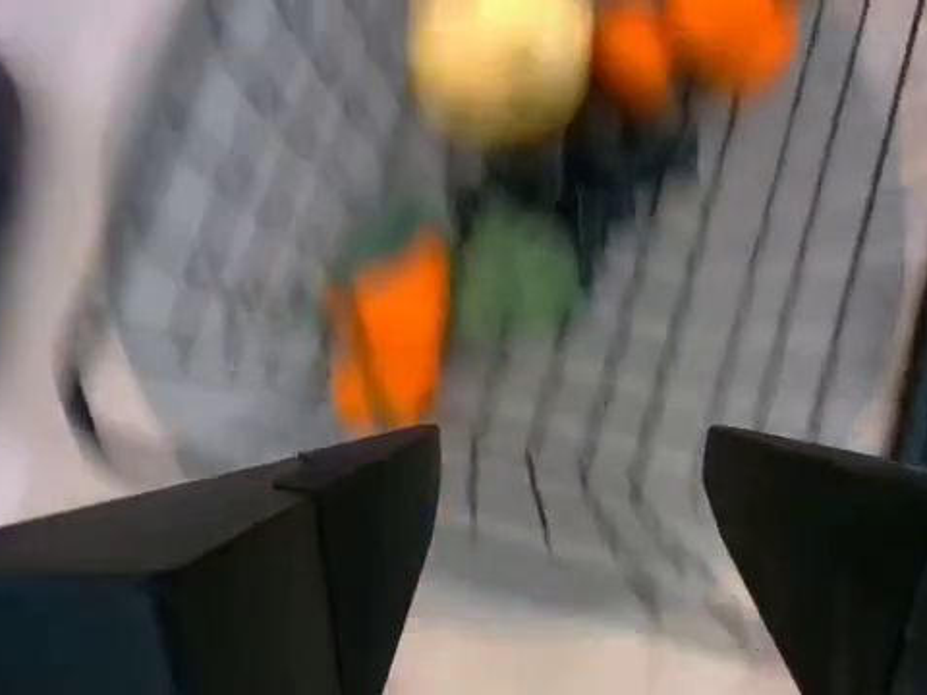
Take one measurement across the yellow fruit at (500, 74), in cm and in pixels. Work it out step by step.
True size ≈ 7.2 cm
Edge pixels: (412, 74), (588, 74)
Apparent size = 588 - 412 = 176 px
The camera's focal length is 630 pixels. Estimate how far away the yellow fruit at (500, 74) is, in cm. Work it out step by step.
Distance = focal length * true size / apparent size = 630 * 7.2 / 176 = 25.8 cm
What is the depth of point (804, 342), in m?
0.314
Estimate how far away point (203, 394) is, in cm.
27.6
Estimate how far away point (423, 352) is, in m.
0.251
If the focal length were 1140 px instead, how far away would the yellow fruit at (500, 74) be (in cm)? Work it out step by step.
Distance = focal length * true size / apparent size = 1140 * 7.2 / 176 = 46.6 cm
